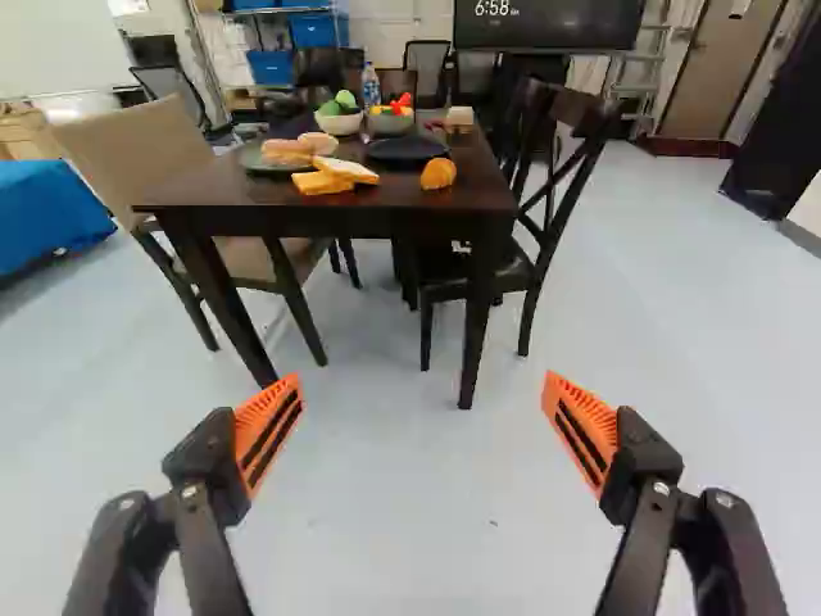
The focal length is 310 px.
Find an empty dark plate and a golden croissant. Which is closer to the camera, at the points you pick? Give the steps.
Empty dark plate: pixel (406, 150), depth ≈ 88.2 cm
Golden croissant: pixel (438, 175), depth ≈ 65.6 cm
Comparison: 65.6 < 88.2
Answer: golden croissant
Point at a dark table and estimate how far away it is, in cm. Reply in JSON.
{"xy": [348, 222], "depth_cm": 62.0}
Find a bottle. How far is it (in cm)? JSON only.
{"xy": [371, 86], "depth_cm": 100.6}
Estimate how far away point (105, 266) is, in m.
1.73
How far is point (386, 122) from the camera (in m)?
1.00
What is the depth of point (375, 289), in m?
1.57
